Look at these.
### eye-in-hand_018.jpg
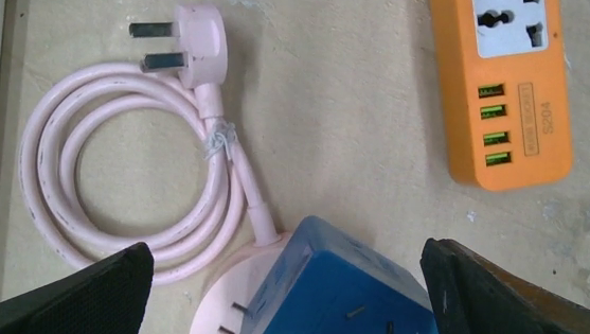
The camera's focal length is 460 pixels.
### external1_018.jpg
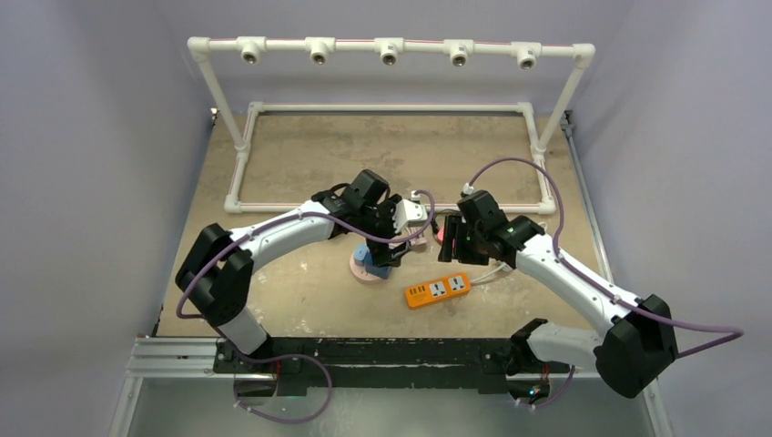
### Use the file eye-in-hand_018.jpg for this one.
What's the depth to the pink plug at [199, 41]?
roughly 205 mm

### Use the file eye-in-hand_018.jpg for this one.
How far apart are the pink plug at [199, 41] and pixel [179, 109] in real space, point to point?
roughly 38 mm

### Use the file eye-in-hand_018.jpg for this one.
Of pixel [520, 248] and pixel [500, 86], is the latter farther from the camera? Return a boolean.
false

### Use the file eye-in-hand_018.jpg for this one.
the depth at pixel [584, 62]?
roughly 232 mm

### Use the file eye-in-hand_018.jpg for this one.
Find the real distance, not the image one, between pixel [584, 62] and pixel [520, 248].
roughly 105 mm

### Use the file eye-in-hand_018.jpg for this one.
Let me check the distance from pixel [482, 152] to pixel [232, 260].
roughly 128 mm

